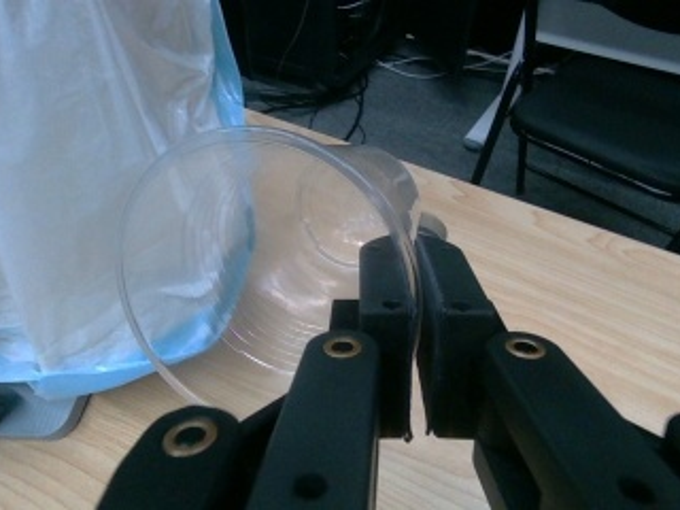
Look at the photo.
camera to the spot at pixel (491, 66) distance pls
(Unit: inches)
76.3
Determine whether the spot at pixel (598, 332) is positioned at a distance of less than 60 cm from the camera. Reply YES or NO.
YES
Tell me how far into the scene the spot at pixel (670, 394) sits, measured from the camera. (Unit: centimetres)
28.6
